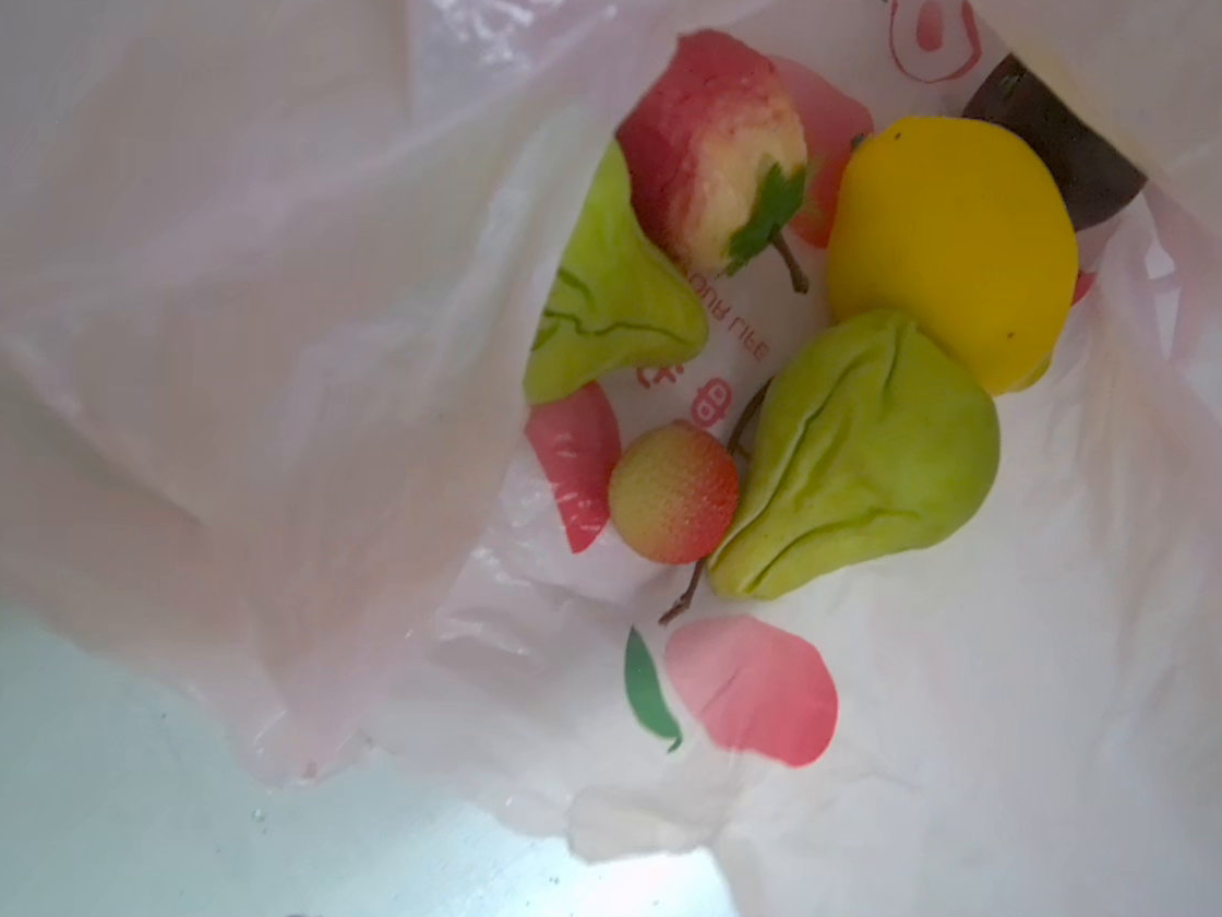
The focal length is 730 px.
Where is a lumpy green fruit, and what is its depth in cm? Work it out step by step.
Position in the image: (866, 472)
Edges: (742, 483), (989, 398)
Size in the image = sqrt((989 - 742)**2 + (483 - 398)**2) = 261 px
Physical size ~ 7.2 cm
Distance from the camera = focal length * physical size / size in the image = 730 * 7.2 / 261 = 20.1 cm
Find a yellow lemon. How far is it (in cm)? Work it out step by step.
Position in the image: (951, 250)
Edges: (840, 184), (1074, 299)
Size in the image = sqrt((1074 - 840)**2 + (299 - 184)**2) = 261 px
Physical size ~ 7.8 cm
Distance from the camera = focal length * physical size / size in the image = 730 * 7.8 / 261 = 21.8 cm
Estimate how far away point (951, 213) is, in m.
0.212
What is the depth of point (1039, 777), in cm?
28.3
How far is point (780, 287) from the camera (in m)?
0.247
